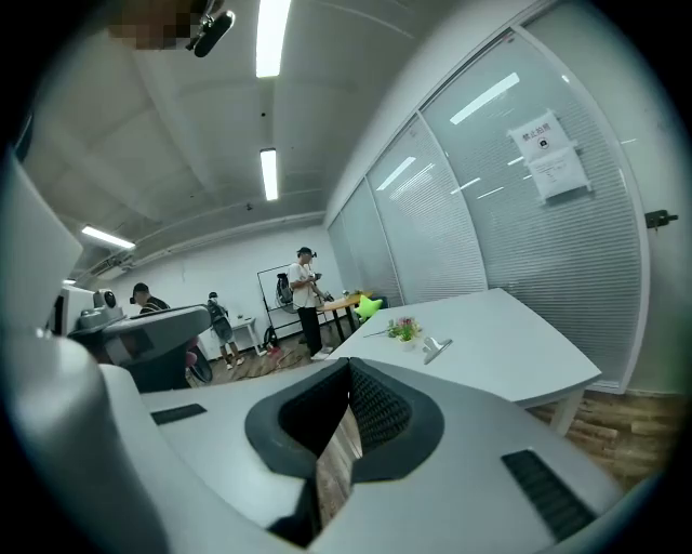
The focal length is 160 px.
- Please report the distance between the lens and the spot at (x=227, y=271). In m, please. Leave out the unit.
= 3.308
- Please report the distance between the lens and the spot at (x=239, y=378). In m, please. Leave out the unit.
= 2.118
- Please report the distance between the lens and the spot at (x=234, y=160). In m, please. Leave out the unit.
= 2.261
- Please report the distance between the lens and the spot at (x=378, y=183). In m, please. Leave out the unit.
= 1.851
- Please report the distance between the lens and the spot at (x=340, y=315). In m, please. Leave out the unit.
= 4.011
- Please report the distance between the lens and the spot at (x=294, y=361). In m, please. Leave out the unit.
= 2.396
